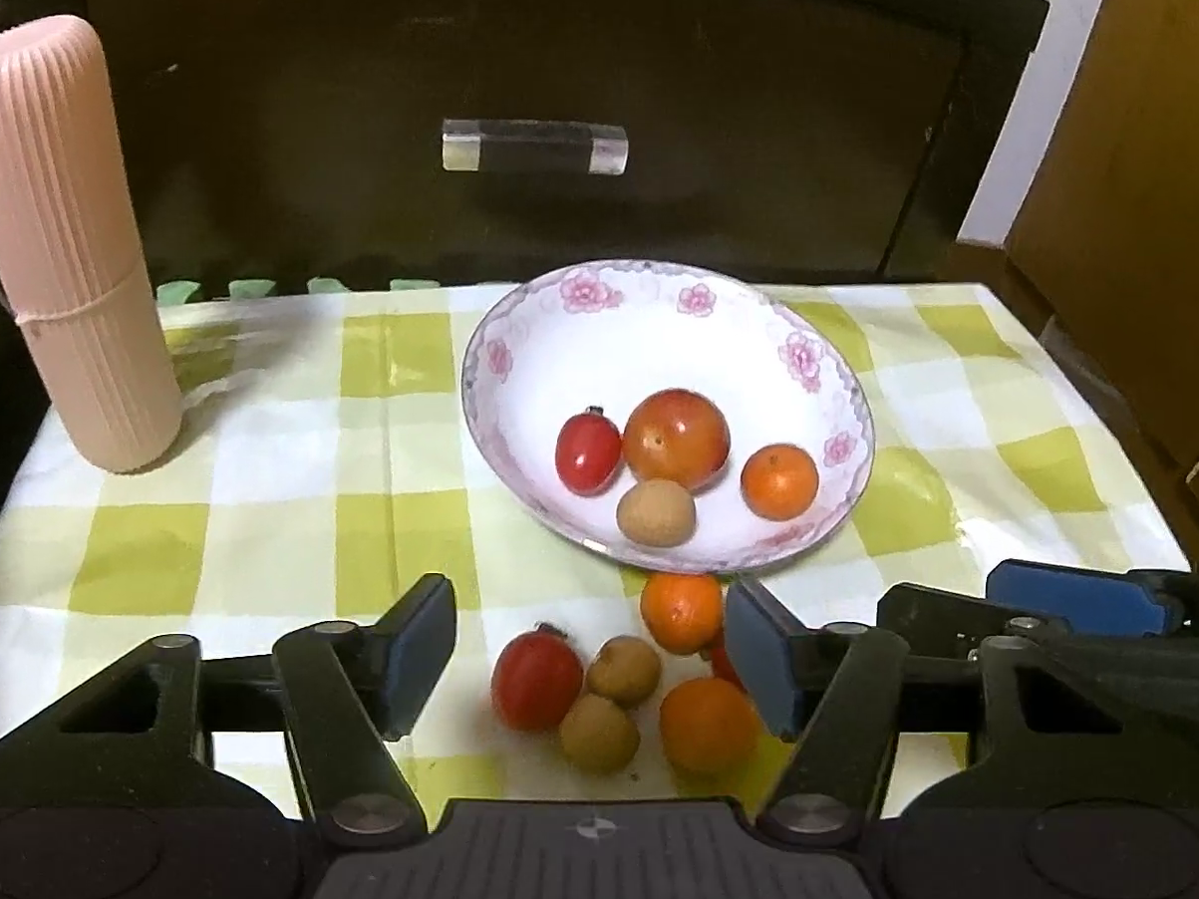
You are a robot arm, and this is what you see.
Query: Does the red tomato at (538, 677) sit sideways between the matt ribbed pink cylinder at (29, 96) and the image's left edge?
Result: no
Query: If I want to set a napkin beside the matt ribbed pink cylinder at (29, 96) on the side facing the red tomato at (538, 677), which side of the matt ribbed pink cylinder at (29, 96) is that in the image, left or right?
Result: right
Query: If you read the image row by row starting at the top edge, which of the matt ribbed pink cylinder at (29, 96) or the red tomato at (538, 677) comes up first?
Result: the matt ribbed pink cylinder
